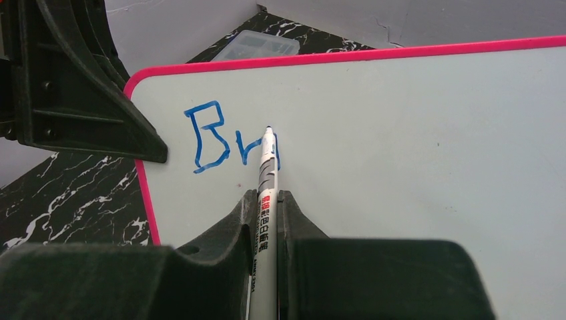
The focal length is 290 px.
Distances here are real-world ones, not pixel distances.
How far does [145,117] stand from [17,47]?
0.236ft

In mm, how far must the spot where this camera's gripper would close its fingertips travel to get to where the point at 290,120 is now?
56

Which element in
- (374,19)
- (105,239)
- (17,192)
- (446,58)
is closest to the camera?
(446,58)

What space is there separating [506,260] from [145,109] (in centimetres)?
26.4

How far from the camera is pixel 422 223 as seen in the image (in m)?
0.194

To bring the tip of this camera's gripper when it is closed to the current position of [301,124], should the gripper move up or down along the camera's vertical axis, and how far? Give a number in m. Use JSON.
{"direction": "up", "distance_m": 0.042}

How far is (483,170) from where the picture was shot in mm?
179

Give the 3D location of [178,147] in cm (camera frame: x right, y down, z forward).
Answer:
(-7.0, -1.0, 19.2)

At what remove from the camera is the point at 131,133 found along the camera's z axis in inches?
7.32

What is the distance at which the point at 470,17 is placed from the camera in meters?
0.479

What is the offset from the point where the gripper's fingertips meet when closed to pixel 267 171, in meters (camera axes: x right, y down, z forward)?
(-0.001, -0.013, 0.007)

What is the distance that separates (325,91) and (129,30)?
538 mm

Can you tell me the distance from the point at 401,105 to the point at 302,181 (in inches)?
3.04

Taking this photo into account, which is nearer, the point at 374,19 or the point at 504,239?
the point at 504,239

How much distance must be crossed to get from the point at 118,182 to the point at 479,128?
0.475 metres

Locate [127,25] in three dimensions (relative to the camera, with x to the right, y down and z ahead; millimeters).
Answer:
(-297, -262, 543)

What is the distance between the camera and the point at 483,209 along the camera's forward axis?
0.611 feet

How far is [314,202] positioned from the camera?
19.6 cm

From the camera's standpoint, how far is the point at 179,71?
0.179 meters

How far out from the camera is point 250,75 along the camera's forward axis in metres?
0.175

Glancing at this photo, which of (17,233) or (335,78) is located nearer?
(335,78)

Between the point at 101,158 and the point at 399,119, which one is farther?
the point at 101,158

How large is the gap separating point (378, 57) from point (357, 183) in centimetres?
7.9

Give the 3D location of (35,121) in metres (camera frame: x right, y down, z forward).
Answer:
(-0.149, -0.025, 0.172)

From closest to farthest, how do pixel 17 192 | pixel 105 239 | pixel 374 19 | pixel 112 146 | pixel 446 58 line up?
pixel 446 58 → pixel 112 146 → pixel 105 239 → pixel 17 192 → pixel 374 19

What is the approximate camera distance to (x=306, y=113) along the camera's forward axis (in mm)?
179

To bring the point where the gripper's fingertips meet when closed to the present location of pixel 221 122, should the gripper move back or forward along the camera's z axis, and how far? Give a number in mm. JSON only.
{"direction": "forward", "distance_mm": 36}
